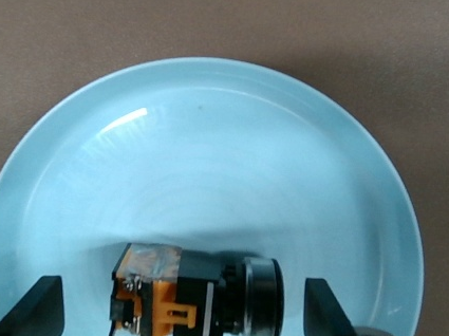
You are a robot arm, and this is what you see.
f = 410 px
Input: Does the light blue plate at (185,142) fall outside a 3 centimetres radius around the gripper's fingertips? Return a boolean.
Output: true
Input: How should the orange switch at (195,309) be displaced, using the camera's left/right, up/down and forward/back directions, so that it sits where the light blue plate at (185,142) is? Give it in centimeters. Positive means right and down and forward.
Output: -0.5, -6.3, 2.0
